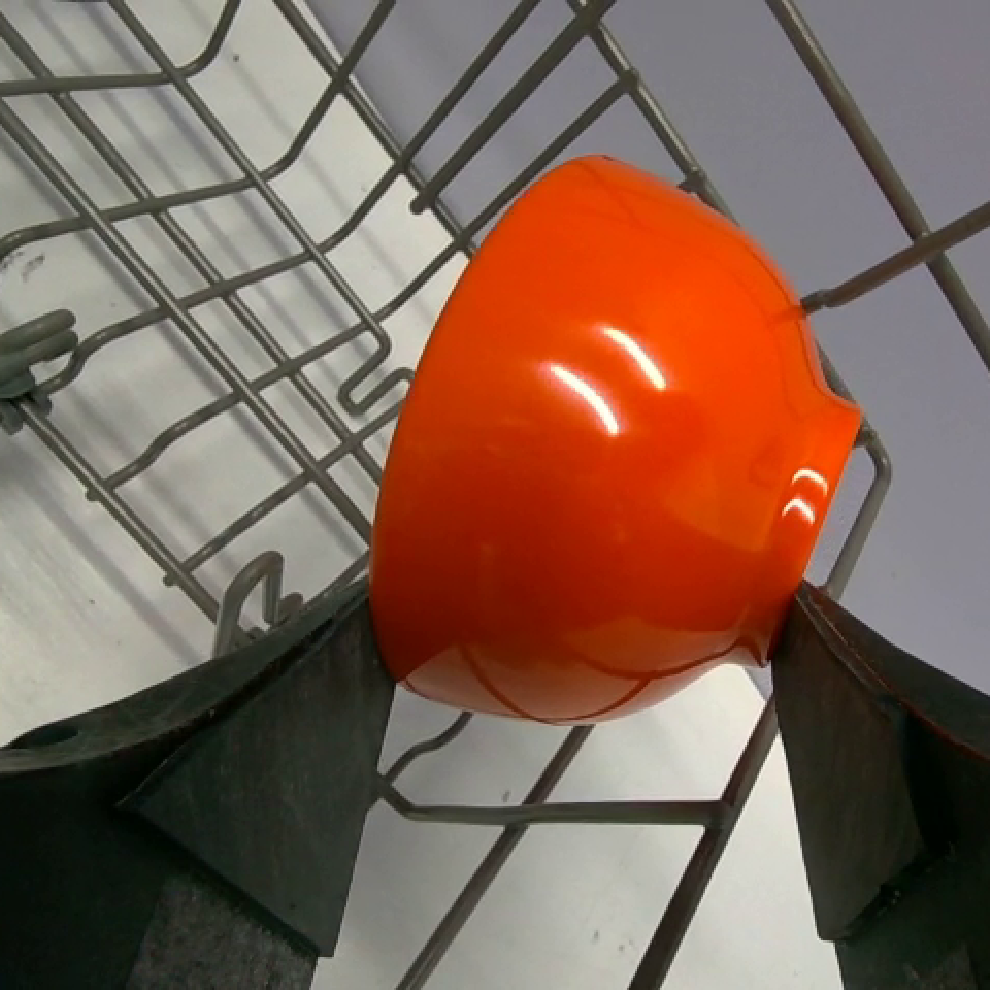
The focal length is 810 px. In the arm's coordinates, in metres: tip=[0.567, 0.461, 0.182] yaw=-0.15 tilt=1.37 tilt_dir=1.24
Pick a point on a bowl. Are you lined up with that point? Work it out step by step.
Bowl: pixel (621, 448)
Going straight down, the gripper lands at: (583, 591)
Gap right in the picture ~ -0.026 m (as if seen from straight overhead; perspective puts the point's pixel right of the landing spot)
Gap up in the picture ~ 0.004 m
Picture right, in the arm's axes = (cos(yaw), sin(yaw)) = (cos(-0.15), sin(-0.15)) = (0.989, -0.149)
Picture up, in the arm's axes = (-sin(yaw), cos(yaw)) = (0.149, 0.989)
Move = gap right * picture right + gap up * picture up = -0.026 * (0.989, -0.149) + 0.004 * (0.149, 0.989) = (-0.025, 0.008) m
Target = tip + move = (0.567, 0.461) + (-0.025, 0.008) = (0.542, 0.469) m
Distance to move = sqrt((-0.025)**2 + 0.008**2) = 0.026 m
Lined up (within 0.02 m)? 0.026 >= 0.02, so no
